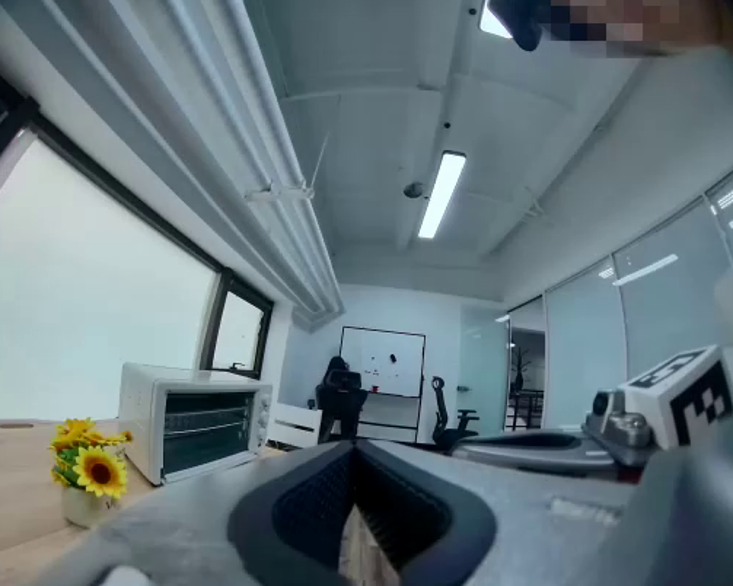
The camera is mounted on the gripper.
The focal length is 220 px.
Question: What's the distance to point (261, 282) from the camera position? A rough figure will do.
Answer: 195 centimetres

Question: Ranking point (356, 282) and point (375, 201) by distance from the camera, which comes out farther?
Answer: point (356, 282)

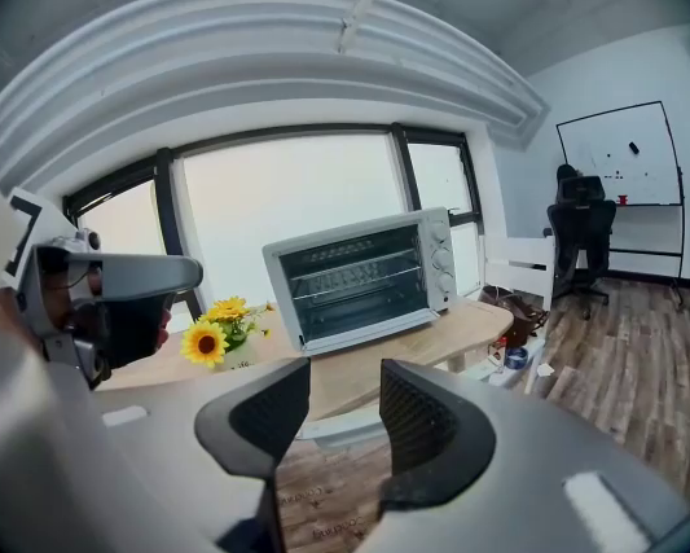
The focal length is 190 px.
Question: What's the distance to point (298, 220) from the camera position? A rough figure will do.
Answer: 126 centimetres

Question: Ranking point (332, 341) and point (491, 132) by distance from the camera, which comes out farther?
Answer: point (491, 132)

